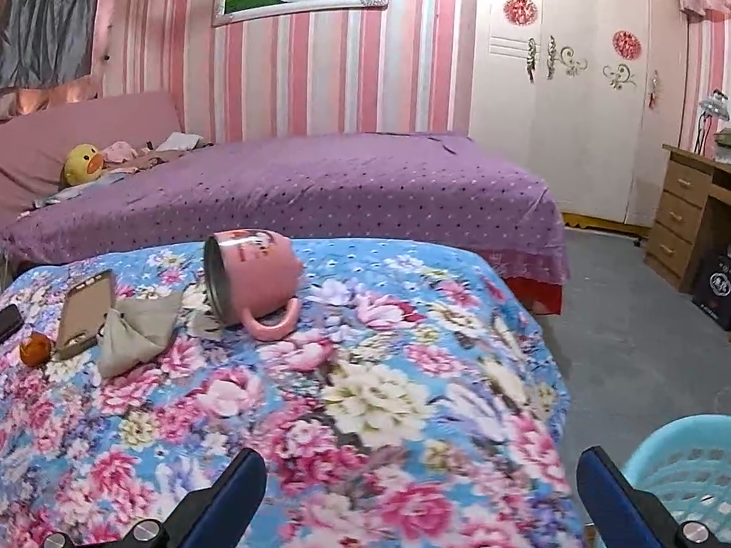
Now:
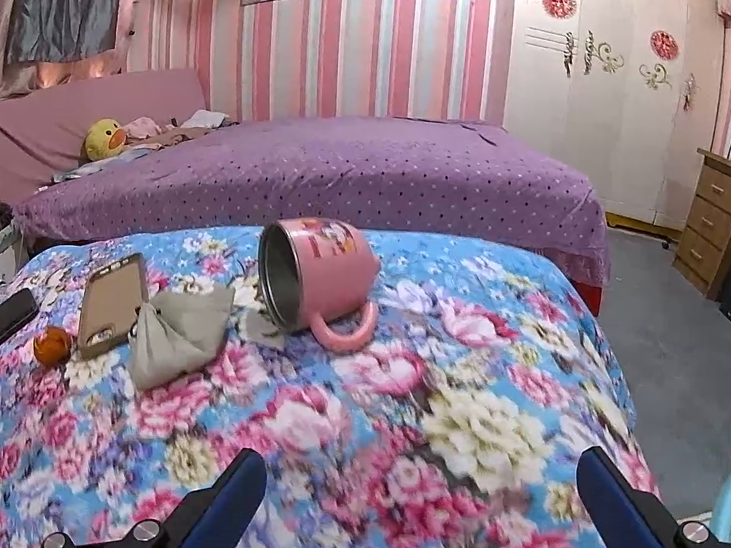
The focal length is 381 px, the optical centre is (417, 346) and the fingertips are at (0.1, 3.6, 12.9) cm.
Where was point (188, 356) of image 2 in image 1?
[143, 348]
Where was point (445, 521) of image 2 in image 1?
[329, 470]
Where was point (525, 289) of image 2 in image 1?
[440, 279]
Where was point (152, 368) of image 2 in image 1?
[114, 360]
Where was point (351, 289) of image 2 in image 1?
[275, 287]
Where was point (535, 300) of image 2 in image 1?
[449, 289]
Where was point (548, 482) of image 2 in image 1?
[426, 440]
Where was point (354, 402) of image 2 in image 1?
[271, 379]
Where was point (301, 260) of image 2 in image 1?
[229, 264]
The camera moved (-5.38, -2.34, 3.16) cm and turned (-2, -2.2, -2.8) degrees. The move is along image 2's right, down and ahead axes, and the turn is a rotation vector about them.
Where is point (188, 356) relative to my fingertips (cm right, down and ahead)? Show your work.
Match in image 1: (143, 348)
Lens distortion: too large to triangulate
Estimated depth ≈ 21.3 cm
Right of the camera ≈ -14.7 cm
Down from the camera ≈ 0.6 cm
From the fingertips = (right, down, depth) − fingertips = (-14.7, 0.6, 21.3) − (0.1, 3.6, 12.9) = (-14.8, -3.0, 8.4) cm
Between the fingers? no
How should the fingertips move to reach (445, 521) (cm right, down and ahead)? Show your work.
Match in image 1: (329, 470)
Lens distortion: too large to triangulate
Estimated depth ≈ 15.8 cm
Right of the camera ≈ 1.3 cm
Down from the camera ≈ 7.9 cm
From the fingertips = (right, down, depth) − fingertips = (1.3, 7.9, 15.8) − (0.1, 3.6, 12.9) = (1.2, 4.3, 2.9) cm
Between the fingers? no
